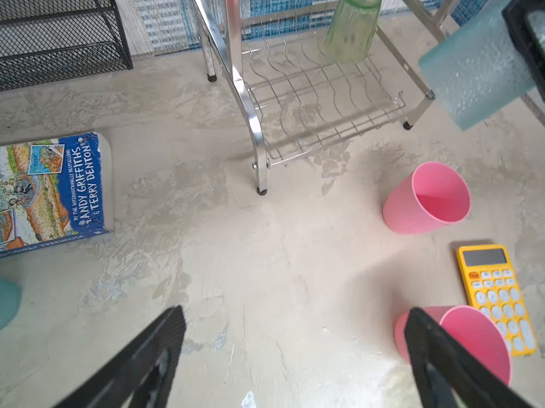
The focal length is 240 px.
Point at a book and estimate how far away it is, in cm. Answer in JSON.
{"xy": [34, 190], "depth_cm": 31.1}
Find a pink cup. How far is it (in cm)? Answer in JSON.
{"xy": [444, 208], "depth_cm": 34.4}
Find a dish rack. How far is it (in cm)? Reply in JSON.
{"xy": [311, 102], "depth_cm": 46.7}
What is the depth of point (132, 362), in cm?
6.8
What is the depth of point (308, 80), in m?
0.486
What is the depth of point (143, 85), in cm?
42.7
